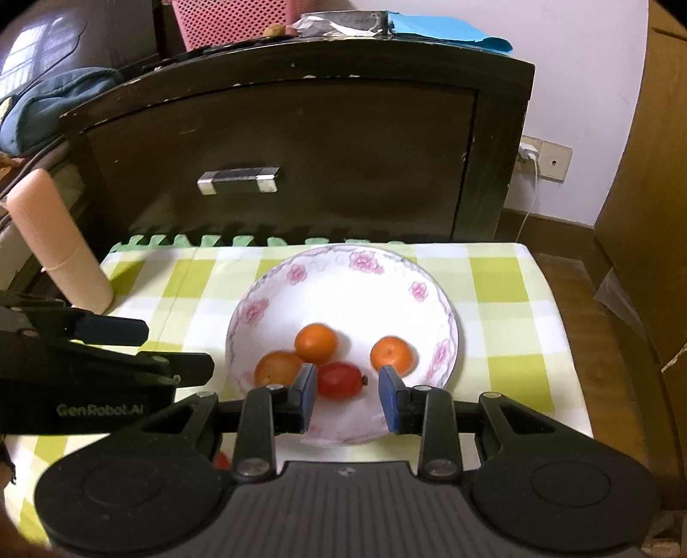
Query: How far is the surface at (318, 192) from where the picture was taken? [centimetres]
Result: Around 31.4 cm
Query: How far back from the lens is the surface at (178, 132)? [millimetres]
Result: Around 272 mm
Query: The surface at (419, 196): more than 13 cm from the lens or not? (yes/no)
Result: Yes
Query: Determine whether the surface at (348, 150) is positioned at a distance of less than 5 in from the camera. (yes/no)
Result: No
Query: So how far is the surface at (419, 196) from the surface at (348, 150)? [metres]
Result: Around 0.083 m
